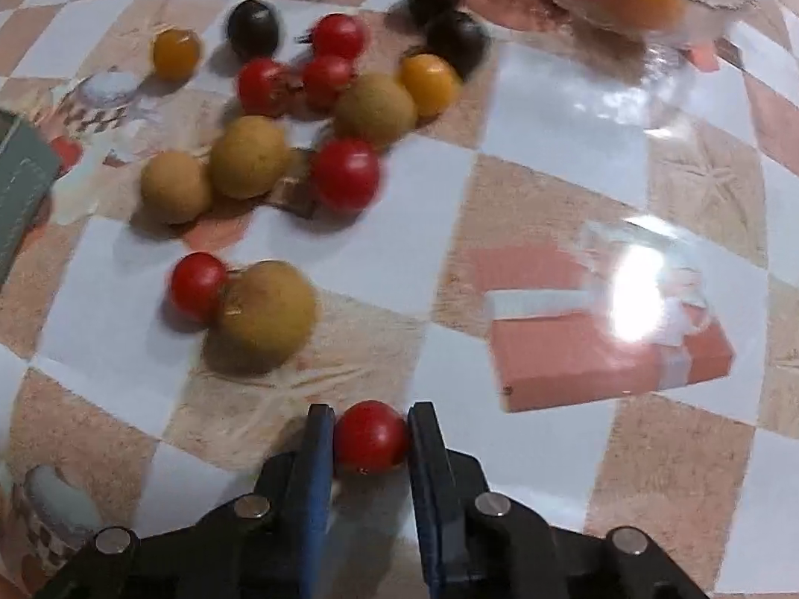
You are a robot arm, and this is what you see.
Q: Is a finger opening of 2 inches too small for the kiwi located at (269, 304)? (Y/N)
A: N
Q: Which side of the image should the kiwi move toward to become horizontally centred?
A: right
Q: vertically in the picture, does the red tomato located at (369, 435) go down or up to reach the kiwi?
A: up
